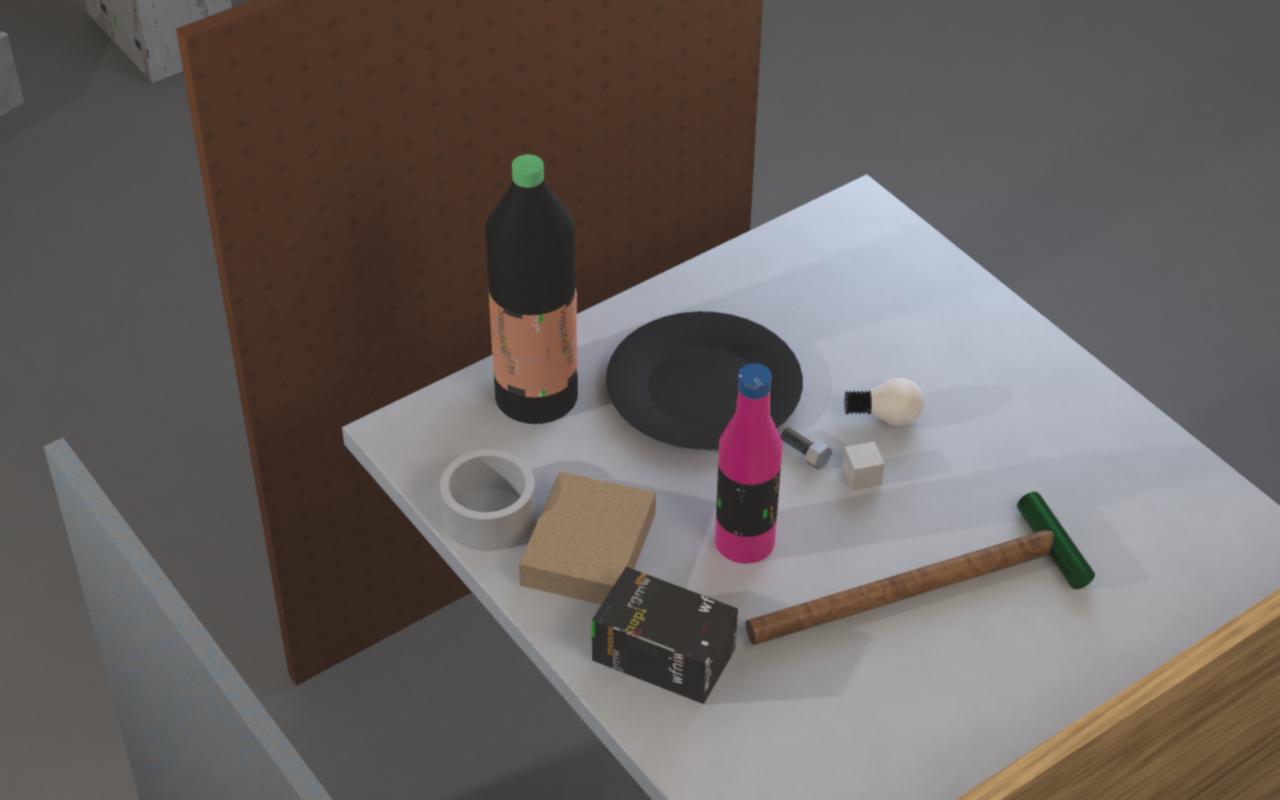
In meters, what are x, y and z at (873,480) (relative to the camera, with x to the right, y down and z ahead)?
(0.236, 0.082, 2.208)

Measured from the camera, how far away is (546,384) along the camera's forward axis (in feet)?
7.335

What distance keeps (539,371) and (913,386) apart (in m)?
0.386

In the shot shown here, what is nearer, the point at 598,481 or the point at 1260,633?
the point at 1260,633

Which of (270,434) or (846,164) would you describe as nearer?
(270,434)

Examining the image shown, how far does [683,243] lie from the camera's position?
2803mm

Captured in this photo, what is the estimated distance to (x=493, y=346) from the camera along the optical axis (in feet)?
7.329

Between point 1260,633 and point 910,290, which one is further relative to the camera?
point 910,290

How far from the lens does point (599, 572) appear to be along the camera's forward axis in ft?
6.854

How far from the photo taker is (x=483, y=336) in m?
2.672

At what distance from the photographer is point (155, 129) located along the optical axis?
145.27 inches

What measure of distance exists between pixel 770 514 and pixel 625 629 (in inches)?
7.82

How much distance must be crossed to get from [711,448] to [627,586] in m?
0.243

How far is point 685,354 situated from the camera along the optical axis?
2344 mm

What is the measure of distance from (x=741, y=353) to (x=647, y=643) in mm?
453

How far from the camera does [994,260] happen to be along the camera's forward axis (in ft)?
11.378

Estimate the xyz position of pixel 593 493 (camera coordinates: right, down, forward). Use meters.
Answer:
(-0.046, 0.093, 2.161)
